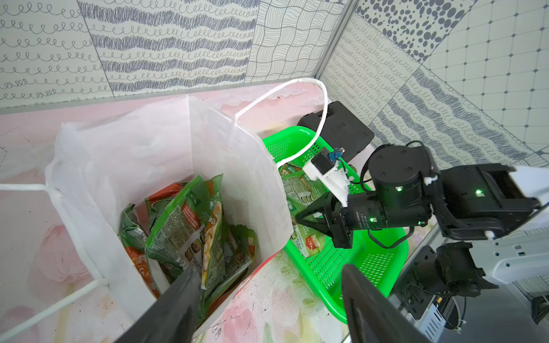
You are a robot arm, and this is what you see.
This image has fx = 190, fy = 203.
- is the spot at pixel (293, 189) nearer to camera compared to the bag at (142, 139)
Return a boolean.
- False
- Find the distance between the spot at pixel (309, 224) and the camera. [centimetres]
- Relative to the camera, the spot at pixel (309, 224) sits at a depth of 36.9cm.
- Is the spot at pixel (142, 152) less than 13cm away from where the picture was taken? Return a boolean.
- False
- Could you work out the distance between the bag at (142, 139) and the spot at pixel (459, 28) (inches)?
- The vector from the bag at (142, 139) to the spot at pixel (459, 28) has a length of 31.7in.
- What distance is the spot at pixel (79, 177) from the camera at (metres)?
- Along the camera's viewing axis, the spot at pixel (79, 177) is 0.188m out.
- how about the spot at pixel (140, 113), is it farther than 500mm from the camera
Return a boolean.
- False
